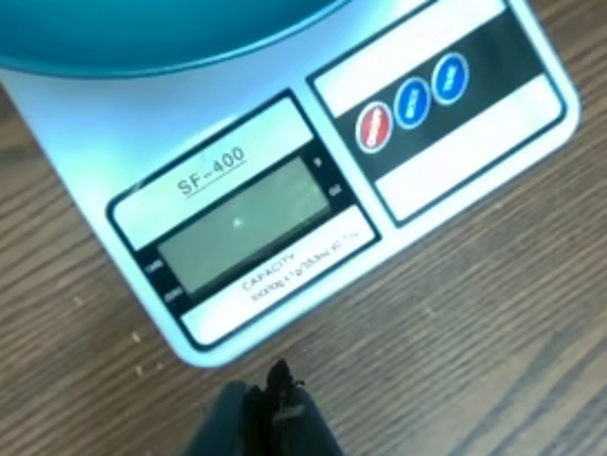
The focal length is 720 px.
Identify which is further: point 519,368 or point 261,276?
point 519,368

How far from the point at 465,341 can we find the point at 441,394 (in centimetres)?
1.9

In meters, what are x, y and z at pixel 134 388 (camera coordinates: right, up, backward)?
(-0.055, -0.052, -0.239)

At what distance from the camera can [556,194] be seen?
0.248m

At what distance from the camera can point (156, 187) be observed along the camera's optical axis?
217 mm

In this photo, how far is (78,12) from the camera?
18.8 centimetres

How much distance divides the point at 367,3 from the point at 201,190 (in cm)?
7.7

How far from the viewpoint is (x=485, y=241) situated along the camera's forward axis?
24.7cm

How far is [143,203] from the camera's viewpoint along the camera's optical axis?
8.55 inches

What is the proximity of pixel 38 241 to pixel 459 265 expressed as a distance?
0.139m

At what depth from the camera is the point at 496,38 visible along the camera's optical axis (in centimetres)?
22.5

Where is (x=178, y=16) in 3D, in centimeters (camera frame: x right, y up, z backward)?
(-3.4, 5.7, -19.0)

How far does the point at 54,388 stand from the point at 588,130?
0.649 ft

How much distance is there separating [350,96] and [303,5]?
0.067 m

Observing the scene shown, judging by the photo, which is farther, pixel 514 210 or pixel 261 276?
pixel 514 210

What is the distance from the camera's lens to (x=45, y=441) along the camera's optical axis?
238mm

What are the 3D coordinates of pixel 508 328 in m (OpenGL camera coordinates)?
(0.068, -0.033, -0.249)

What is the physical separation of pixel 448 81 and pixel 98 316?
13.5 centimetres

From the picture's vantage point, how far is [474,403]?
0.816 ft

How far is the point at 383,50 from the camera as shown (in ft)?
0.724
